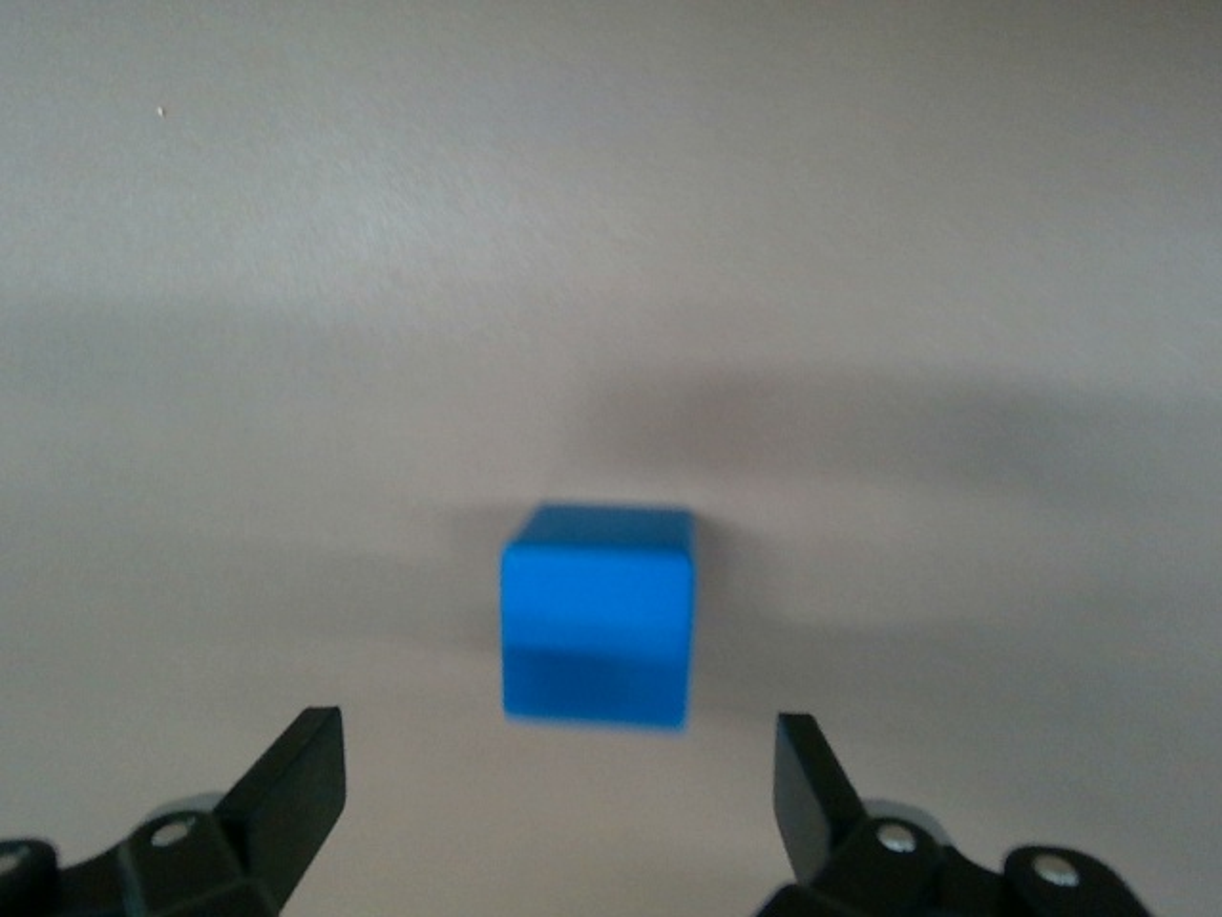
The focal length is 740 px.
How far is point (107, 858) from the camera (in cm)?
10.5
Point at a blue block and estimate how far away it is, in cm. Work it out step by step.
Pixel: (596, 577)
Edge pixels: (503, 610), (692, 619)
Span in the image = sqrt((692 - 503)^2 + (619 - 610)^2) = 189 px
Real span: about 4.8 cm
Distance from the camera = focal length * real span / span in the image = 740 * 4.8 / 189 = 18.8 cm
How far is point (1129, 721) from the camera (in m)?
0.23
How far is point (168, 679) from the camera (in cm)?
25.7
